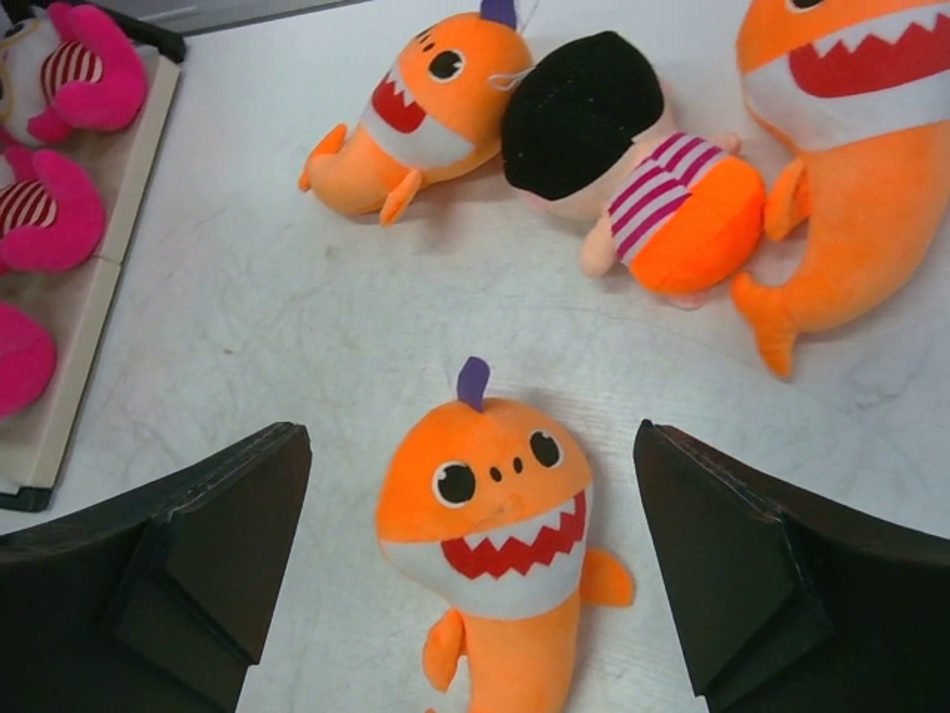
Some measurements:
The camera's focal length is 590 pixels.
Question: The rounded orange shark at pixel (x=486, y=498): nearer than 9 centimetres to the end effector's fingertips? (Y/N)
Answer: N

